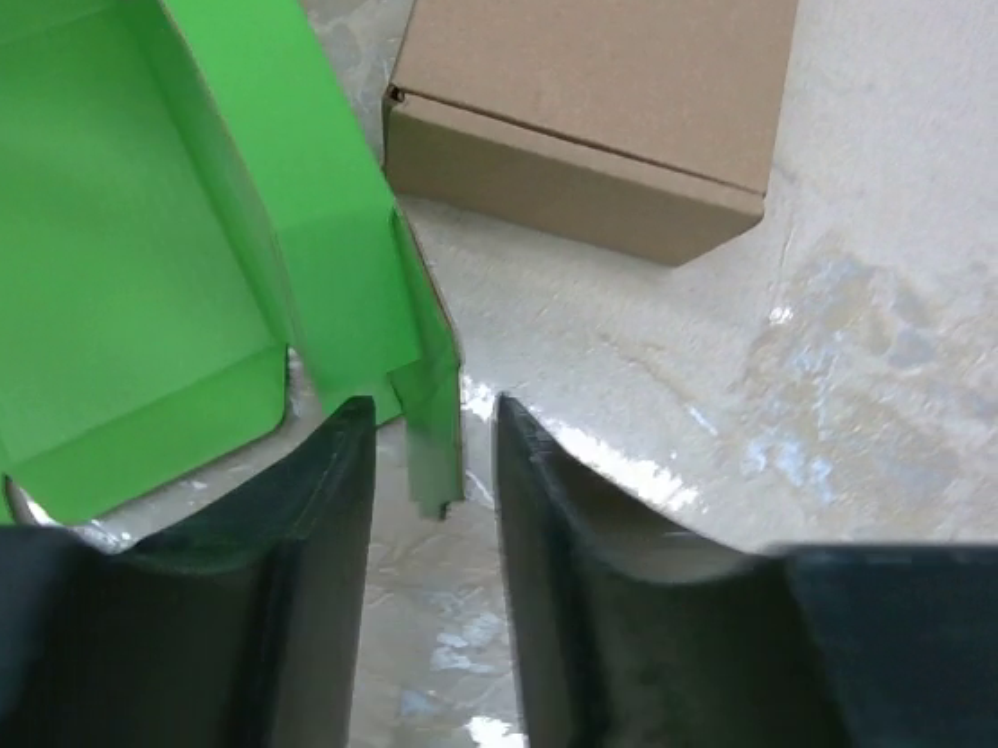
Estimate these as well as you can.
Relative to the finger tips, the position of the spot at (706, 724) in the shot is lower.
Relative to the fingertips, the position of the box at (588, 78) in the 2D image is higher.
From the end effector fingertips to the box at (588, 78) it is 8.5 cm.
